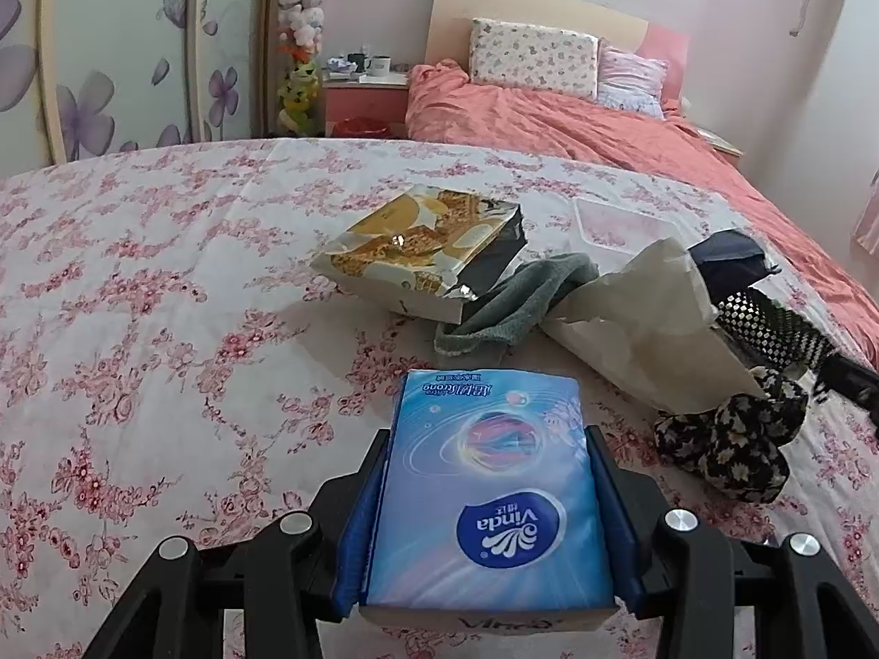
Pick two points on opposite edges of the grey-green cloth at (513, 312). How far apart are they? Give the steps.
Physical span ≈ 2.6 cm
Endpoints: (495, 286), (528, 332)
Span in pixels = √((528 − 495)² + (332 − 286)²) = 57 px
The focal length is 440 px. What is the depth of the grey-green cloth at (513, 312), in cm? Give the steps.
Depth = focal length × physical span ÷ span in pixels = 440 × 2.6 ÷ 57 = 20.1 cm
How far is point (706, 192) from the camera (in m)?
0.509
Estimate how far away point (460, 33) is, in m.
1.838
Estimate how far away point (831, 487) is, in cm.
19.0
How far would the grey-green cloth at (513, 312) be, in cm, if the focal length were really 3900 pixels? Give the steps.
Depth = focal length × physical span ÷ span in pixels = 3900 × 2.6 ÷ 57 = 177.9 cm
